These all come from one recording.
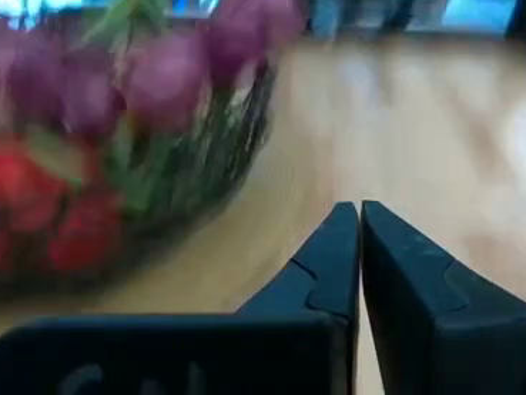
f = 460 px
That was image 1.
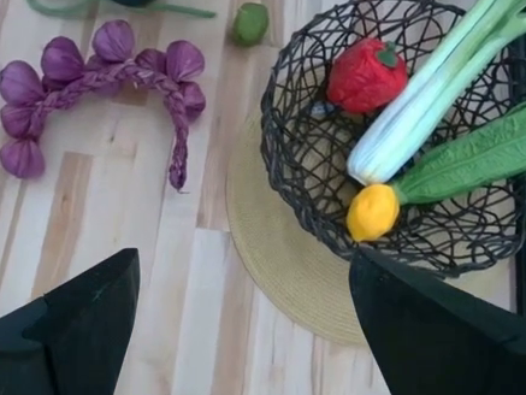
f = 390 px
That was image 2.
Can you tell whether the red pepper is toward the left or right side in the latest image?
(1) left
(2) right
2

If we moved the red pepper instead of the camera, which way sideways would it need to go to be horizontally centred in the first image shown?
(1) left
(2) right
2

